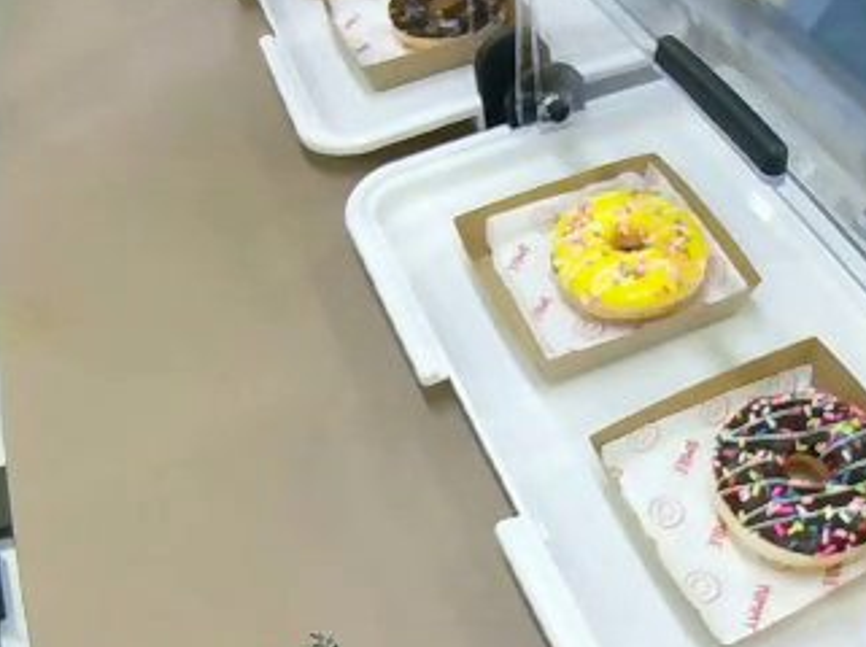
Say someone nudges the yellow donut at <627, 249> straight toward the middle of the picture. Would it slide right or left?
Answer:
left
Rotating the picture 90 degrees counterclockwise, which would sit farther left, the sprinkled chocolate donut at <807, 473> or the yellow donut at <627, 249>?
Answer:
the yellow donut
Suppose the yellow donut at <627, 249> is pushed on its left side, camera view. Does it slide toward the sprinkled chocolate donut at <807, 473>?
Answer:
yes
